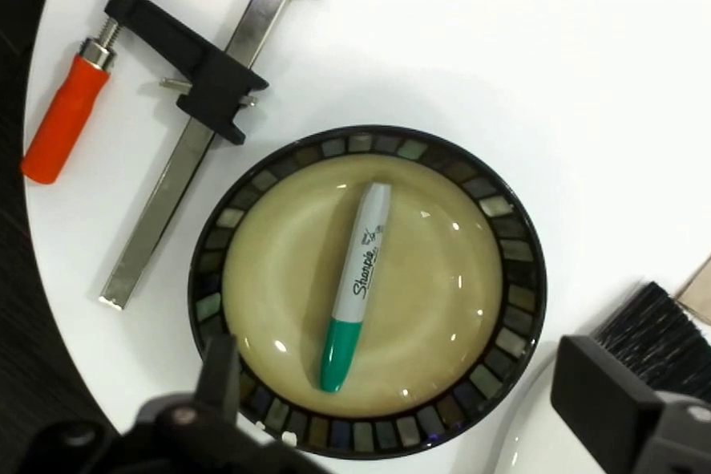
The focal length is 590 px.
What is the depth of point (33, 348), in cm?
119.4
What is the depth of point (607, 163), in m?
0.36
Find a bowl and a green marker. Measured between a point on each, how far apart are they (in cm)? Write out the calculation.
Bowl: at (527, 297), depth ≈ 34.3 cm
Green marker: at (357, 281), depth ≈ 33.9 cm
Offset across the image ≈ 10.0 cm
Depth offset = 34.3 - 33.9 = 0.4 cm
Straight-line distance = sqrt(offset across the image^2 + depth offset^2) = sqrt(10.0^2 + 0.4^2) = 10.0 cm
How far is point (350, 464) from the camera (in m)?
0.42
